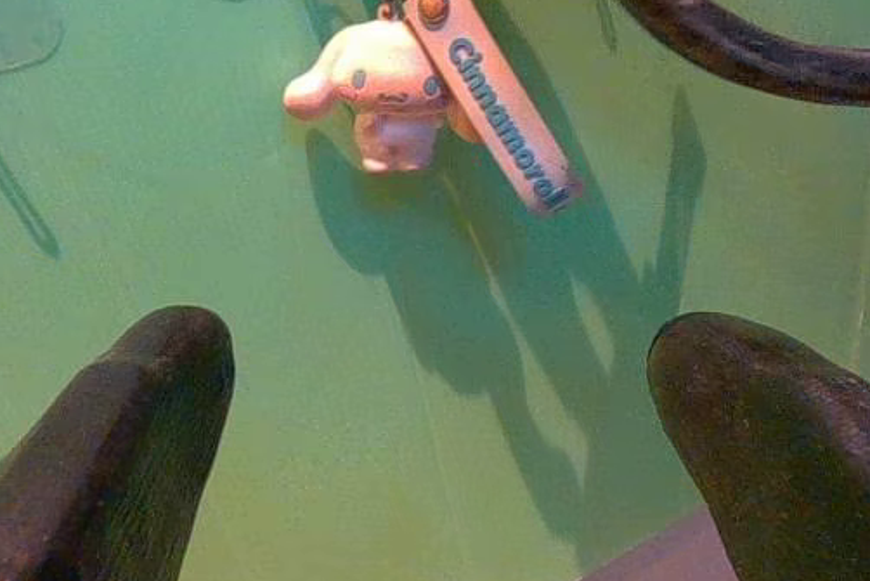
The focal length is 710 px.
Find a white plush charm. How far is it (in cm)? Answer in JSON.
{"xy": [375, 65], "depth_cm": 17.1}
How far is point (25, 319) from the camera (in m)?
0.186
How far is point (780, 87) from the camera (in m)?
0.074
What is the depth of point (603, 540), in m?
0.348
